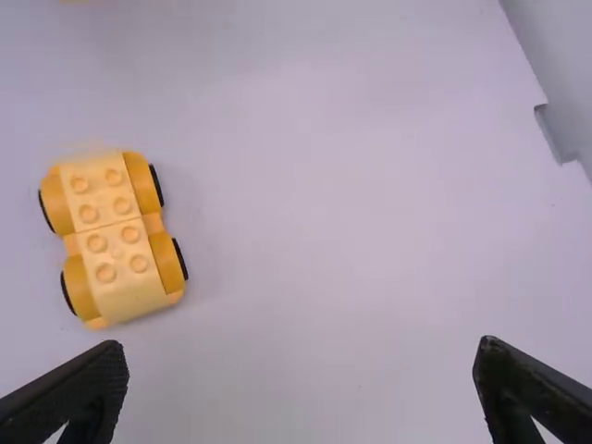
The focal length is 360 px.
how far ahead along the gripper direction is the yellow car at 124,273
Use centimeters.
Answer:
Something like 8.3 cm.
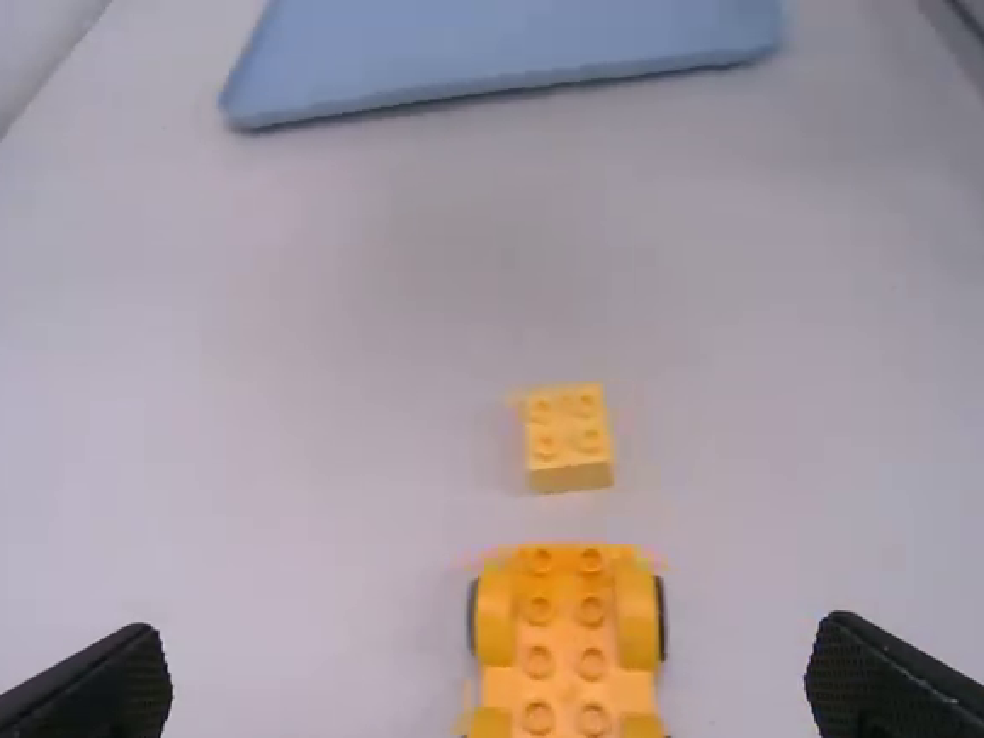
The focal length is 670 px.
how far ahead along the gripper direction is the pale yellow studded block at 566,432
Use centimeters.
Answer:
Something like 15.5 cm.
